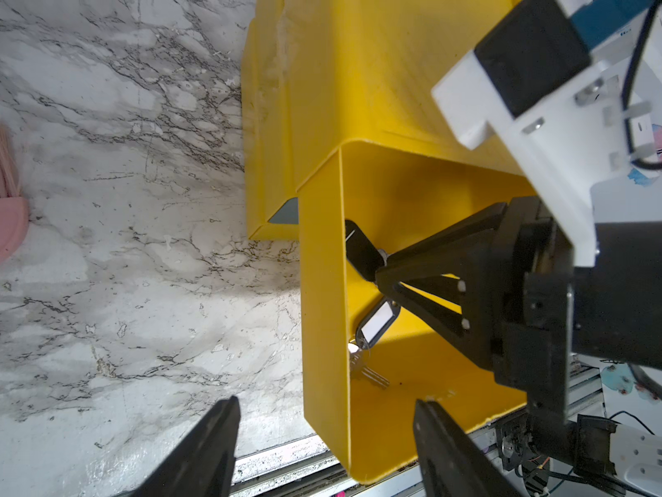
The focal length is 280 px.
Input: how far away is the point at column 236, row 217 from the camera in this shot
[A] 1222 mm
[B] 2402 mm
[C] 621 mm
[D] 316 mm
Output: [D]
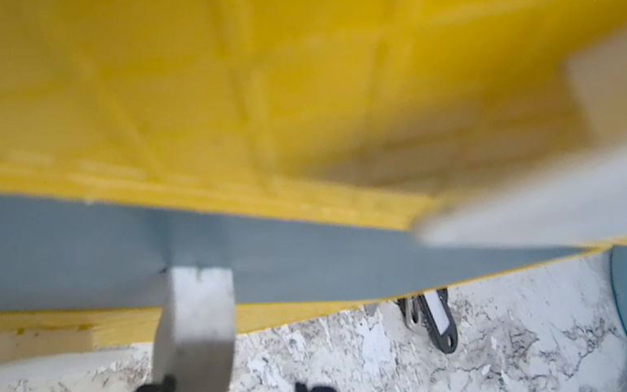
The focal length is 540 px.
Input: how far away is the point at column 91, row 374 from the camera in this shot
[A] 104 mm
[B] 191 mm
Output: [B]
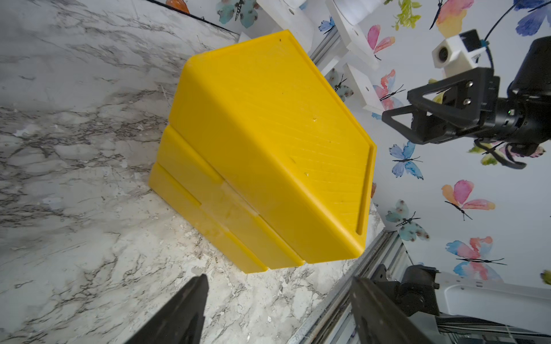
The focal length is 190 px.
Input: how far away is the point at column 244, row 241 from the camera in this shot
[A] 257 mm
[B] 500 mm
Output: [A]
